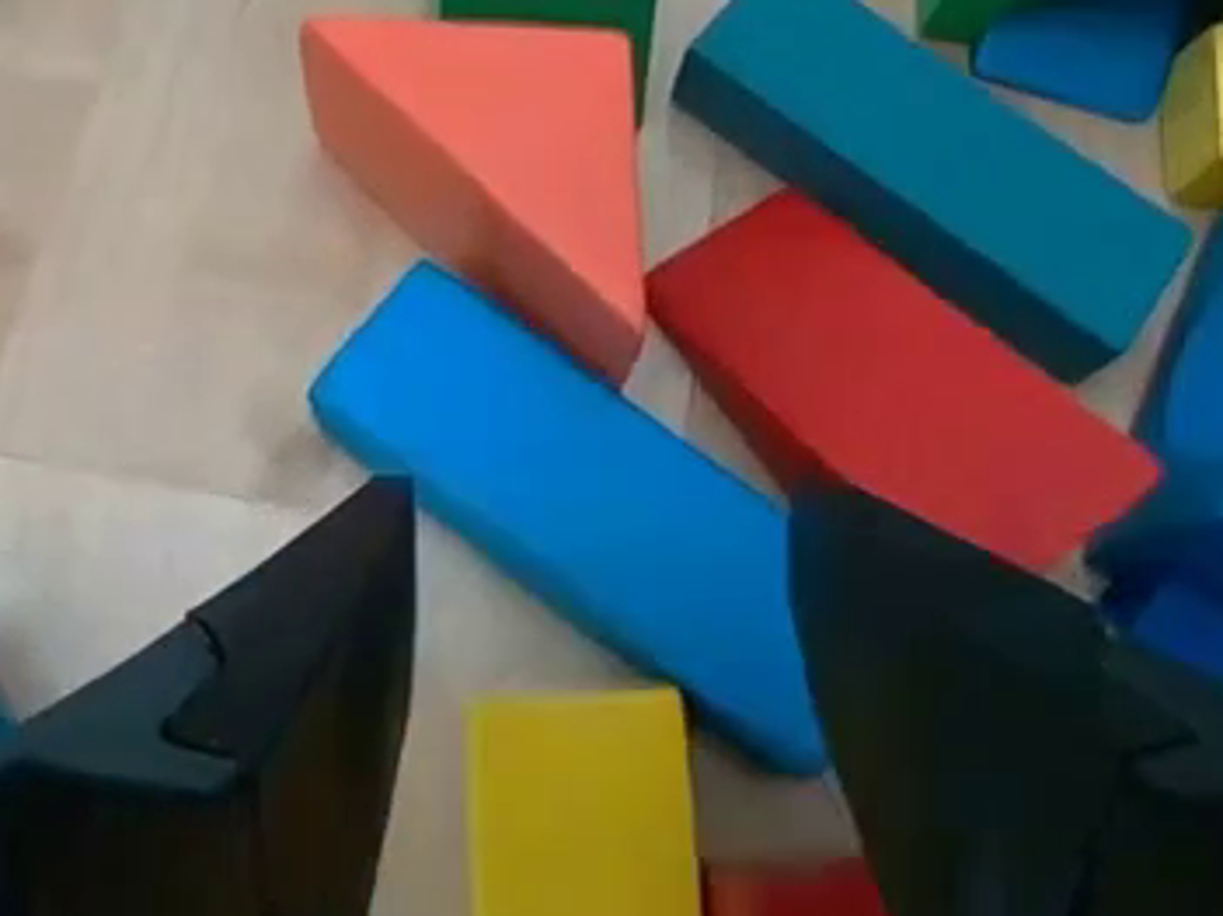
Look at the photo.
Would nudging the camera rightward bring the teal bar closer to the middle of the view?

yes

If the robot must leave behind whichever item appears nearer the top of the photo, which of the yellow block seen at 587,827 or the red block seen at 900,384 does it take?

the yellow block

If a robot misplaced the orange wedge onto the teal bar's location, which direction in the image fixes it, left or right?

left

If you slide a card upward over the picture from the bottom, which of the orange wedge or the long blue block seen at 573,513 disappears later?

the orange wedge

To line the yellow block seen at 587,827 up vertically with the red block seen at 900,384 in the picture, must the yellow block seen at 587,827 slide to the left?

no

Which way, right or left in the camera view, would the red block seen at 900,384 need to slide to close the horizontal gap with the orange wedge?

left

